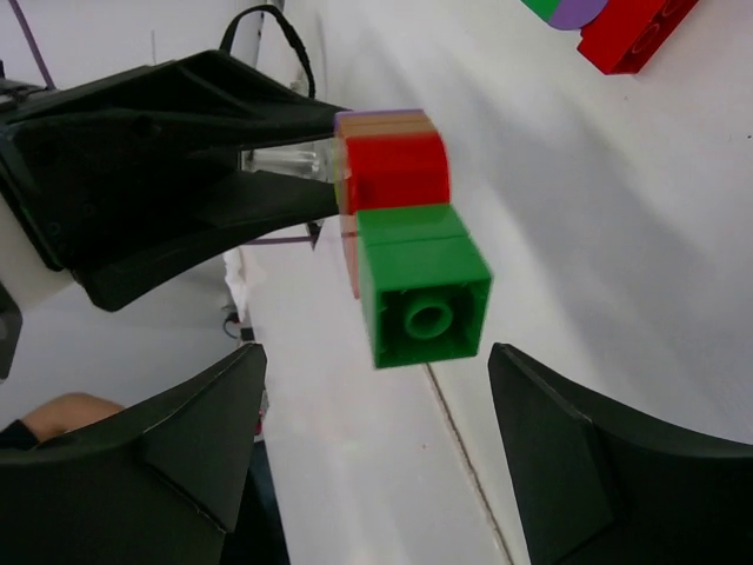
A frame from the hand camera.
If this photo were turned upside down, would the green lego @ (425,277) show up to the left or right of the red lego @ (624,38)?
right
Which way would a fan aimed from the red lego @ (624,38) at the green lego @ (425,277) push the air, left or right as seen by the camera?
left
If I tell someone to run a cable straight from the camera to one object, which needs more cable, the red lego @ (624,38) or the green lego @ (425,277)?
the red lego
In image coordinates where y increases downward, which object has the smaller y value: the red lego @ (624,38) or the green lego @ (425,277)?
the red lego
